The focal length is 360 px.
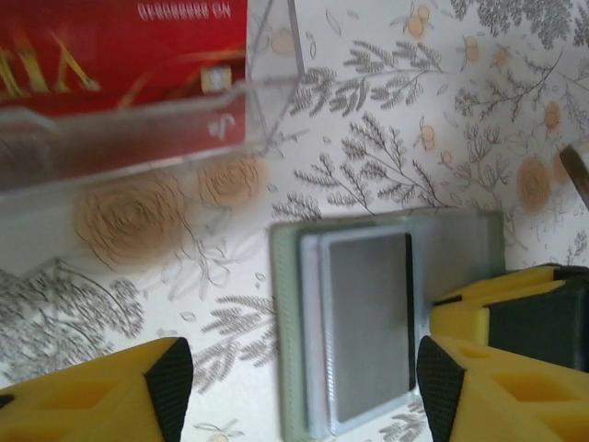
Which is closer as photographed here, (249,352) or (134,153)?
(134,153)

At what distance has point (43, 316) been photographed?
4.93 inches

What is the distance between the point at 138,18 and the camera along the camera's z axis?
10.0 centimetres

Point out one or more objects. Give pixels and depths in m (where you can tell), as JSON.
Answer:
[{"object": "clear plastic box", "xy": [138, 138]}, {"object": "red card", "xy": [110, 46], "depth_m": 0.101}]

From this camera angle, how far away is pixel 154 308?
14.2cm

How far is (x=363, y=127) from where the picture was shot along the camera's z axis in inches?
7.32

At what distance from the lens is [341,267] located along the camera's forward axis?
0.173 m

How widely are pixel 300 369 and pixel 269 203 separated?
0.080m

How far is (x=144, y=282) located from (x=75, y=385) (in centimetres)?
7.4

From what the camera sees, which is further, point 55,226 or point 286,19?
point 286,19

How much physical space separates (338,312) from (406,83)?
0.426 feet

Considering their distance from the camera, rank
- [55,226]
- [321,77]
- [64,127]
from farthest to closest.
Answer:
[321,77] > [55,226] > [64,127]

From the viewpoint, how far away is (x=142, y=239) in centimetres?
13.9

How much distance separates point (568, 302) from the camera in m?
0.141

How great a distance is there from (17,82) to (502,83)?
0.851 feet

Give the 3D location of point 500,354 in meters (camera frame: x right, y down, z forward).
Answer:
(0.044, 0.029, 0.077)

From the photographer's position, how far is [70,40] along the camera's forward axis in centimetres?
9.5

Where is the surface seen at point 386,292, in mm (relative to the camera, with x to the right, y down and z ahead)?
(46, 36, 184)
